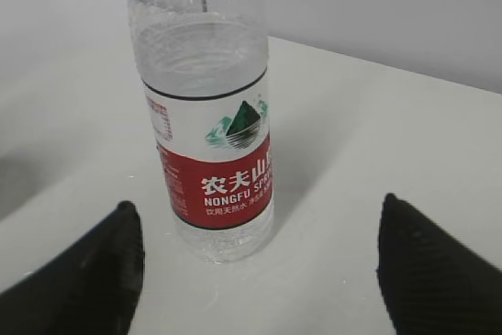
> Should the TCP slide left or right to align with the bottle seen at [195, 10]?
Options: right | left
left
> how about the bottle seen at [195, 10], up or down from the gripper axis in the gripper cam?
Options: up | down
up
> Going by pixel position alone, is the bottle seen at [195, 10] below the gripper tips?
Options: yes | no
no
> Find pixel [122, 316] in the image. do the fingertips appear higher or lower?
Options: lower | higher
higher
